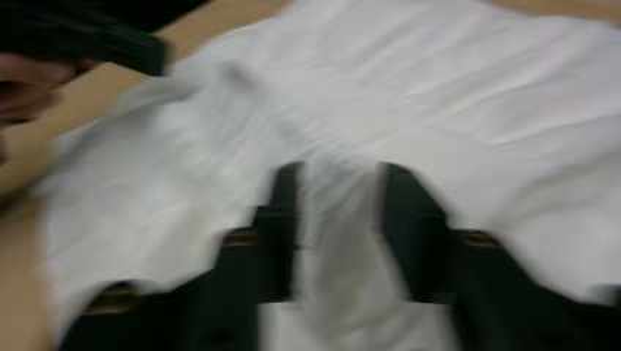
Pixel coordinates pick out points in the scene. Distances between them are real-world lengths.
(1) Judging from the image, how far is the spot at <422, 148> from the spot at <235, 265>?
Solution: Looks like 19.6 cm.
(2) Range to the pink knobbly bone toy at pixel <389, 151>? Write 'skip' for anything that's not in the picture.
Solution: skip
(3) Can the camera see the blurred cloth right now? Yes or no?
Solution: yes
